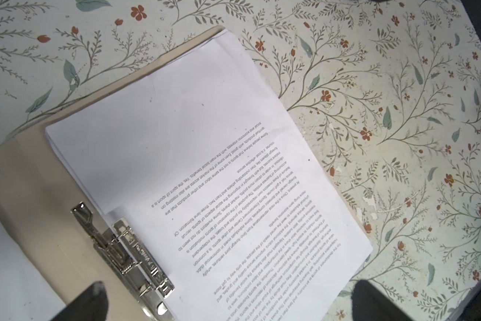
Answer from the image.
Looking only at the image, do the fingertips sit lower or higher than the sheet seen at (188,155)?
lower
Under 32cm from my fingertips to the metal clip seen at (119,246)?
yes
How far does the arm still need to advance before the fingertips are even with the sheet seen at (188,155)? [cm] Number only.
16.2
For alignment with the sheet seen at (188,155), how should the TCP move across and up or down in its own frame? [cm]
3.8 to the left; 2.6 down
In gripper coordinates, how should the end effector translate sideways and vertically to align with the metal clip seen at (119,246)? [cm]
9.2 to the left; 7.5 down
